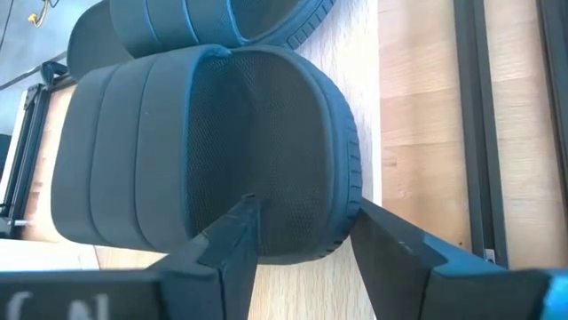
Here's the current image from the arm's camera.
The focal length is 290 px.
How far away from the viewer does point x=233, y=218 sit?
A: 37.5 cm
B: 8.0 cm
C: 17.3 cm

B

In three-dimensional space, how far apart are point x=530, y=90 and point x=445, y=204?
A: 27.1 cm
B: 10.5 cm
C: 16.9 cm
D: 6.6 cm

B

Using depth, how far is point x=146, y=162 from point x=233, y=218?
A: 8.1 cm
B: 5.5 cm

B

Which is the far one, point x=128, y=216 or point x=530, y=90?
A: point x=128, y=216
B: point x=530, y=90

B

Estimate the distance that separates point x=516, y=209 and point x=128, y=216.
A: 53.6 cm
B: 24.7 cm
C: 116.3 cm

B

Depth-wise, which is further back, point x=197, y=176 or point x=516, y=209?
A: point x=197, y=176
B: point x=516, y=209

B

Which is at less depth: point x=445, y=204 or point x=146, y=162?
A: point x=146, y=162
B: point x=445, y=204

A

